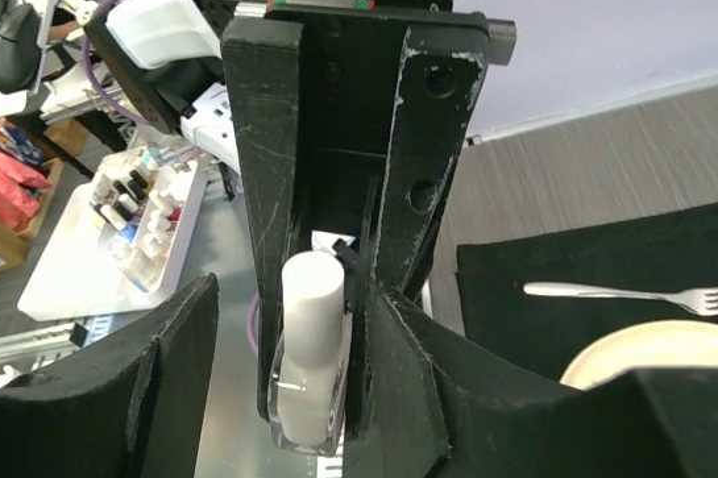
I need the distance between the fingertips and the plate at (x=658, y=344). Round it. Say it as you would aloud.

Forty-four centimetres.

